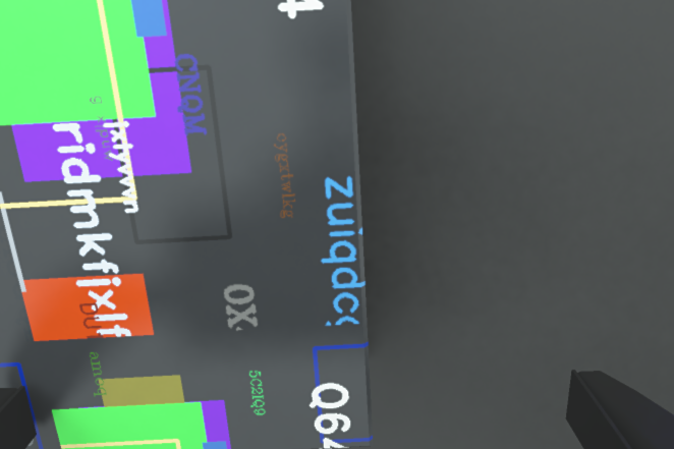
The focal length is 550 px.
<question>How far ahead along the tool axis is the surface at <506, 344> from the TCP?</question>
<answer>3.5 centimetres.</answer>
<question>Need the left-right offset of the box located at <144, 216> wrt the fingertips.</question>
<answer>Left 2.8 centimetres.</answer>
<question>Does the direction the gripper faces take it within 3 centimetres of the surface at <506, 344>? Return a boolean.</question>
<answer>False</answer>
